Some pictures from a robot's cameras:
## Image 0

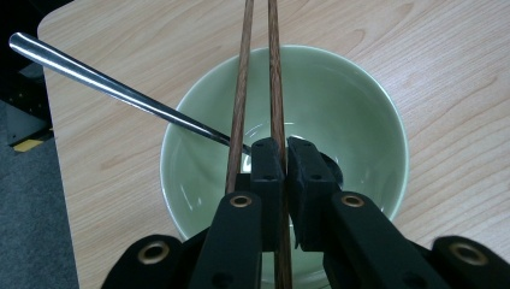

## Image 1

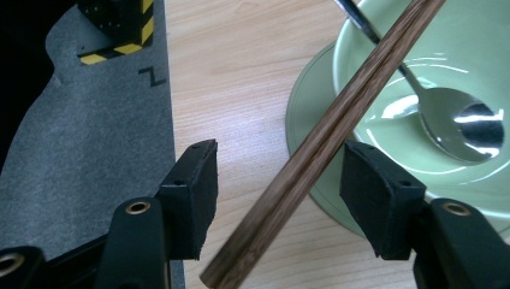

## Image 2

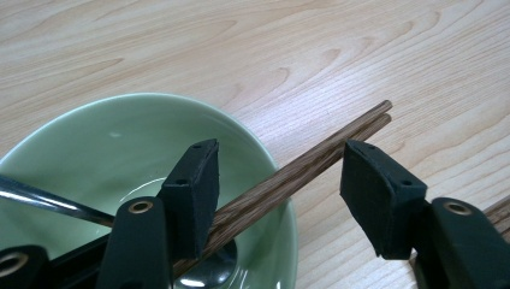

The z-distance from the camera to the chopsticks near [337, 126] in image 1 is 9.0 cm.
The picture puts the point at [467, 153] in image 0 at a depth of 17.7 cm.
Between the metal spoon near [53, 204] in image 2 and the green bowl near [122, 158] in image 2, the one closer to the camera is the metal spoon.
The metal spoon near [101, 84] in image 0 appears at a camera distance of 12.7 cm.
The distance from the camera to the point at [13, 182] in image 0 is 101.4 cm.
